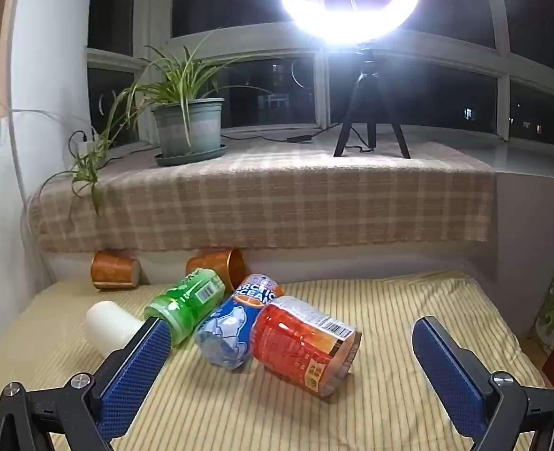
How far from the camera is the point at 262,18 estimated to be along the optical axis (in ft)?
3.060

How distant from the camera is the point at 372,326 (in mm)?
351

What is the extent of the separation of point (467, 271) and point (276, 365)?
0.413 metres

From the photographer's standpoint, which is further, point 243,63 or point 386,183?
point 243,63

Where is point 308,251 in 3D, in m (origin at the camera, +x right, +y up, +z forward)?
(0.050, -0.040, 0.455)

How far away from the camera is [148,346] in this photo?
8.6 cm

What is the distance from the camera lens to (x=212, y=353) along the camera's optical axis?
11.75 inches

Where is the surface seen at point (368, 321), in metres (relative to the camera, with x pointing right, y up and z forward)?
(0.123, -0.129, 0.362)

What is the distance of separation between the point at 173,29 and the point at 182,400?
4.167 feet

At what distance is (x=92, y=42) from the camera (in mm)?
655

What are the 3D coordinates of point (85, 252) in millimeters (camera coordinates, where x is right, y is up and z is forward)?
(-389, -51, 489)

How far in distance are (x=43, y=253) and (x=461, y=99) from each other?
155.9cm

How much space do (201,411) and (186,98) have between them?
478mm

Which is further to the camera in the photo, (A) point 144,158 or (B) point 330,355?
(A) point 144,158

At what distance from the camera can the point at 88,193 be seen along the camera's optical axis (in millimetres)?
439

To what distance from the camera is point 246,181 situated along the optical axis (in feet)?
1.368

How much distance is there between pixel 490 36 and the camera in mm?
845

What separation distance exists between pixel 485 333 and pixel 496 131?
1.211m

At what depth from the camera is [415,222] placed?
421 mm

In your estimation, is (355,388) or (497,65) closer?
(355,388)

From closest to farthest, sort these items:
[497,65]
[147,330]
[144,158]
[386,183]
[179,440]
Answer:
[147,330]
[179,440]
[386,183]
[144,158]
[497,65]

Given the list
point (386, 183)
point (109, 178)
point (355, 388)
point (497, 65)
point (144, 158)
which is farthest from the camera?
point (497, 65)

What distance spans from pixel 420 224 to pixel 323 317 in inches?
9.91
